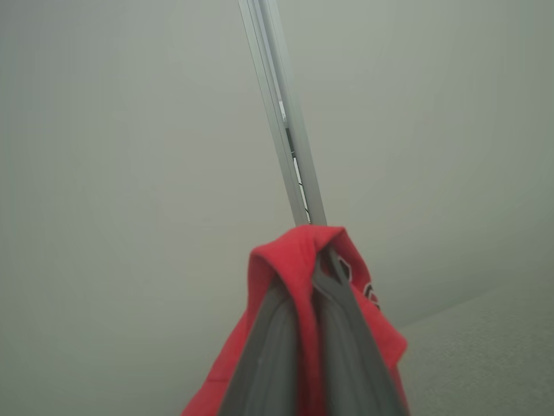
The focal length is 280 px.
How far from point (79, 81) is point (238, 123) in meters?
0.300

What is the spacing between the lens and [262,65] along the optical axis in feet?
2.048

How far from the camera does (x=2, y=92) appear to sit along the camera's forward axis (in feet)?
1.848

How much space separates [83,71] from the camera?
1.894ft

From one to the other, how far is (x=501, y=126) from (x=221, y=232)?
0.762 meters

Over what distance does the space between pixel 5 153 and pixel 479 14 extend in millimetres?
1081

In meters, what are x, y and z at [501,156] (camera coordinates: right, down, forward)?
(0.600, -0.140, 0.692)

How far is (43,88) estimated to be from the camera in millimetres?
571

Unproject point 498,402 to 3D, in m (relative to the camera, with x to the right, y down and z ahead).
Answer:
(0.221, 0.196, 0.244)

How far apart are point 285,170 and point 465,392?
0.498 m

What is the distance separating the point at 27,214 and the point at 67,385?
0.371 metres

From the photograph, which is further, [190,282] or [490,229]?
[490,229]

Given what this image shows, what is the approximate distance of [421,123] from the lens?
663mm

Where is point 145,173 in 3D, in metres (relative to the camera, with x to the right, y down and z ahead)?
(-0.262, -0.070, 0.603)

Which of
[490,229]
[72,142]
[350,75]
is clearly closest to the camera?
[72,142]

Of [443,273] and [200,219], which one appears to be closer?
[200,219]

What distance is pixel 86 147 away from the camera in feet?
1.924

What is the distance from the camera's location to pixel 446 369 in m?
0.310

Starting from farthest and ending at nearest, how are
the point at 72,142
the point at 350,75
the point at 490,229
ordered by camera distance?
1. the point at 490,229
2. the point at 350,75
3. the point at 72,142

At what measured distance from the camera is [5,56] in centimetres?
56.1

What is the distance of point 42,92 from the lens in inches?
22.50

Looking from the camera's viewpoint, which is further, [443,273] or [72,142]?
[443,273]

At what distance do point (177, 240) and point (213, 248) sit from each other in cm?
7.5
